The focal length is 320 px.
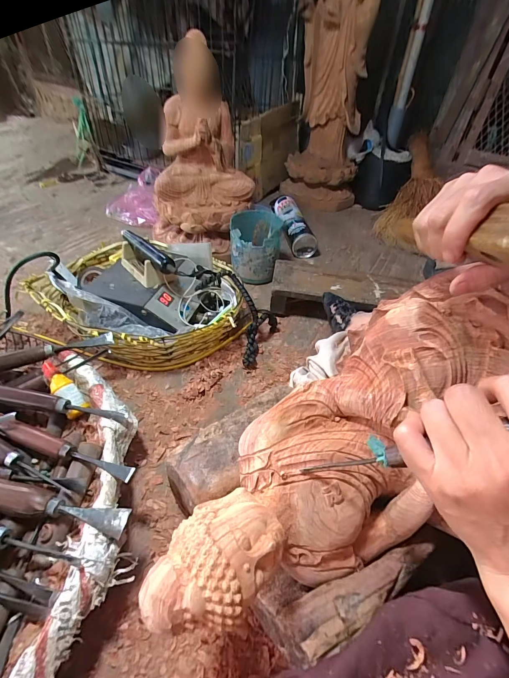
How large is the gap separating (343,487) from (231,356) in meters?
0.318

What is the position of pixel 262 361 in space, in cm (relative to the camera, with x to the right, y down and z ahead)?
(1.3, 3.8, 53.8)

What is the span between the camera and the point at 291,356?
0.554 m

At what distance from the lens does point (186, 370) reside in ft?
1.666

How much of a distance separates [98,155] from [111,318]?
787mm

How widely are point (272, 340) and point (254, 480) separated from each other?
0.339m

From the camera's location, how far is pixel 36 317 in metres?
0.549

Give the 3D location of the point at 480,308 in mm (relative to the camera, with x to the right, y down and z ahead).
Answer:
(178, -24, 253)

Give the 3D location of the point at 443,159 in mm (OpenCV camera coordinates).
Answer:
(639, -608, 1085)

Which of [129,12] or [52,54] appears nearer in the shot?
[129,12]

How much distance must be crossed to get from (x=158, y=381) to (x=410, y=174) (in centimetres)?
99.1

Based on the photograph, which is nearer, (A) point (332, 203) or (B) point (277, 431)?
(B) point (277, 431)

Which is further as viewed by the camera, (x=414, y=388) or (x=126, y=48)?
(x=126, y=48)

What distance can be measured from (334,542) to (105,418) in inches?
10.19

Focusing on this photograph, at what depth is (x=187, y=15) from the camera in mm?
873

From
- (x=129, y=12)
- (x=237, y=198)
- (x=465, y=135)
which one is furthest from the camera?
(x=465, y=135)

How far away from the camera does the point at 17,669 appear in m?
0.217

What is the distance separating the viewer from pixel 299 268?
0.638 meters

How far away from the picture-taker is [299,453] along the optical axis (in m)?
0.254

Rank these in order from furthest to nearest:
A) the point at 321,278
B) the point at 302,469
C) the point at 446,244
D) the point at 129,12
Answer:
1. the point at 129,12
2. the point at 321,278
3. the point at 302,469
4. the point at 446,244

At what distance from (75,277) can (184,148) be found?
13.19 inches

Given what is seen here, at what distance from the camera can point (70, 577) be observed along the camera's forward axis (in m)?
0.253

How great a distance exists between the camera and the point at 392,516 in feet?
0.902
